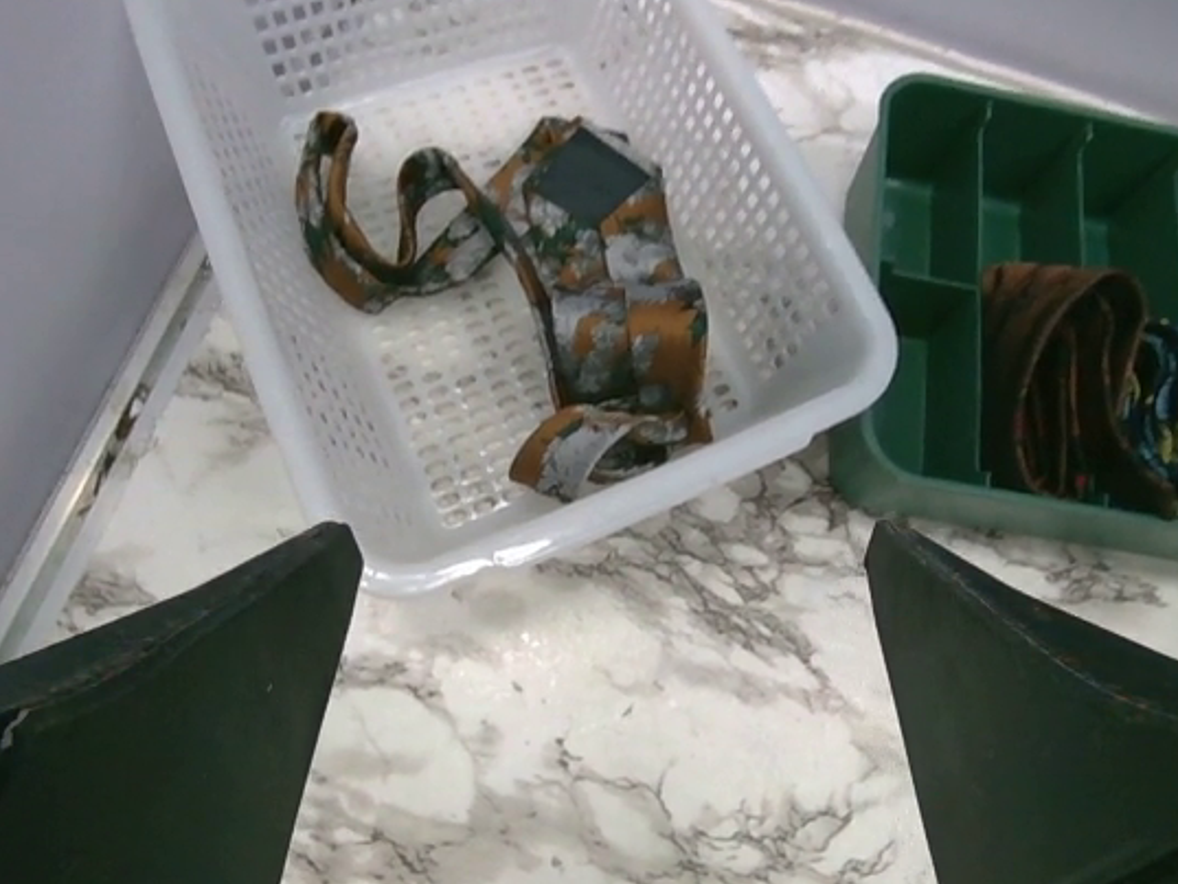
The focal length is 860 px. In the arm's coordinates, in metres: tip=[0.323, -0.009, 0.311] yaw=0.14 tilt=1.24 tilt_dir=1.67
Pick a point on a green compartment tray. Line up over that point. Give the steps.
Green compartment tray: at (975, 180)
Going straight down, the gripper lands at: (560, 686)
Offset right in the picture ≈ 0.217 m
Offset up in the picture ≈ 0.265 m
Picture right, in the arm's axes = (cos(yaw), sin(yaw)) = (cos(0.14), sin(0.14)) = (0.990, 0.140)
Picture up, in the arm's axes = (-sin(yaw), cos(yaw)) = (-0.140, 0.990)
Move = offset right × picture right + offset up × picture up = 0.217 × (0.990, 0.140) + 0.265 × (-0.140, 0.990) = (0.178, 0.293) m
Target = tip + move = (0.323, -0.009) + (0.178, 0.293) = (0.501, 0.284) m
Length of the move = √(0.178² + 0.293²) = 0.343 m
Lined up before the move (within 0.02 m)? 0.343 ≥ 0.02, so no
